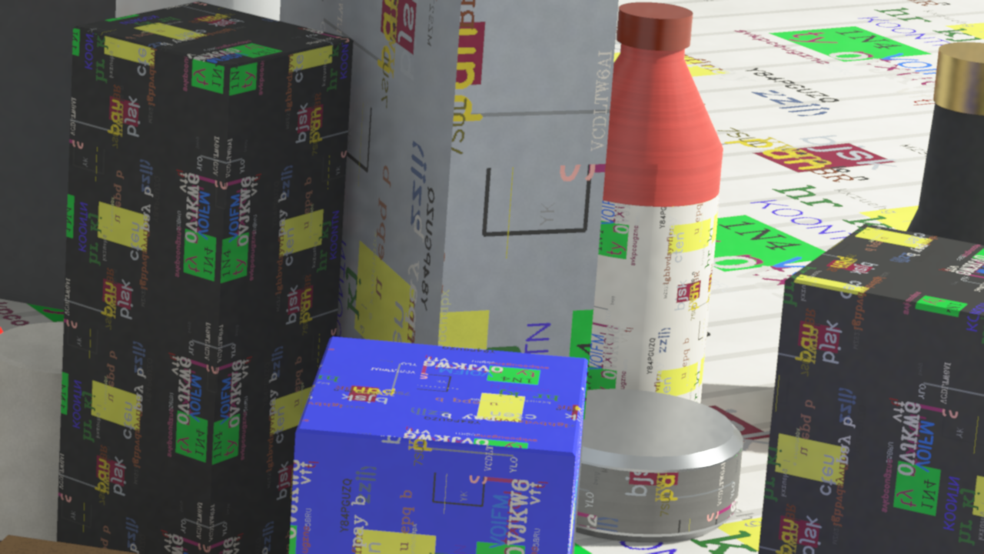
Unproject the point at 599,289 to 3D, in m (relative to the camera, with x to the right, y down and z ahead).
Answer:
(0.043, 0.005, 1.362)

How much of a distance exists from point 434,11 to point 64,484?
0.23 m

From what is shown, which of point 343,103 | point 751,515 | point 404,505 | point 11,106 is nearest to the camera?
point 404,505

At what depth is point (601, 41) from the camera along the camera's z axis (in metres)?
1.10

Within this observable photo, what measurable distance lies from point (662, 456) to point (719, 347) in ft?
0.82

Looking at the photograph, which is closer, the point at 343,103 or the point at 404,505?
the point at 404,505

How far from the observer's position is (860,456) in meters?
0.94

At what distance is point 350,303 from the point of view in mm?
1190

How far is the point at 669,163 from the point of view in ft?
4.41

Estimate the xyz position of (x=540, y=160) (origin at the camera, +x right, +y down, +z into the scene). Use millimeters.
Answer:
(16, -38, 1102)

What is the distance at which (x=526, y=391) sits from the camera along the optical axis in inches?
34.52

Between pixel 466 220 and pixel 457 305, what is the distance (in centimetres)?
2.9

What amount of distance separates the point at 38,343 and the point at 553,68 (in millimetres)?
258

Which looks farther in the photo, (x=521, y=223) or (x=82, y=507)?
(x=82, y=507)

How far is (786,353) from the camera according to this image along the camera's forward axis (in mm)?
947

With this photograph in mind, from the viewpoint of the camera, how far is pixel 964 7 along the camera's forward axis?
2267 mm

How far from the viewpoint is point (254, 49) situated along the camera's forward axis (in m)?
1.14

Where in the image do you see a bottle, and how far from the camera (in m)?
[655, 213], 1.349 m
